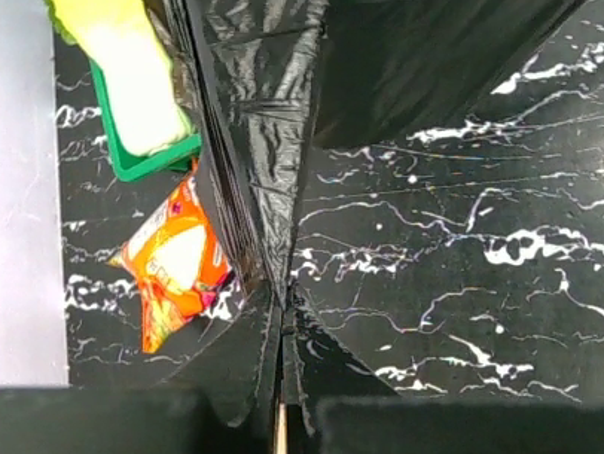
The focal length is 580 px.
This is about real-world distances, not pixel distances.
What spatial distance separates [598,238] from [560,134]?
8.0cm

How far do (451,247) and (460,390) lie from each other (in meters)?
0.11

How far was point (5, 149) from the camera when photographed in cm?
64.8

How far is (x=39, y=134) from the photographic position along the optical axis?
27.09 inches

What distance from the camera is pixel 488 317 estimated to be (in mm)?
453

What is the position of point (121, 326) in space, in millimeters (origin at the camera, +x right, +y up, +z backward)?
(-204, -112, -650)

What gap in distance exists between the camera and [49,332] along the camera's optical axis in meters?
0.68

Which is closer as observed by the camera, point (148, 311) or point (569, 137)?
point (569, 137)

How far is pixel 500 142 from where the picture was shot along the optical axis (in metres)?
0.45

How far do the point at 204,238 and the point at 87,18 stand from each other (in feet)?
0.77

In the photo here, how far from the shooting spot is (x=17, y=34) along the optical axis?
26.44 inches

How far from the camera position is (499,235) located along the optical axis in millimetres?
449

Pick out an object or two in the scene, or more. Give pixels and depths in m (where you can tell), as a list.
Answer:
- orange snack wrapper (176, 265): 0.557 m
- bag (258, 39)

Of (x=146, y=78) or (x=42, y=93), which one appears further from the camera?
(x=42, y=93)

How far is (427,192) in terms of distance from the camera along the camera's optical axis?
0.48 metres

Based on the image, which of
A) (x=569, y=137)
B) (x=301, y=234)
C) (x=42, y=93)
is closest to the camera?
(x=569, y=137)

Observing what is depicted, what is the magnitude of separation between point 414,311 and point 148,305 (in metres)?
0.26

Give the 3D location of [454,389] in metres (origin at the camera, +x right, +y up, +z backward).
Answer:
(0.122, -0.130, -0.466)
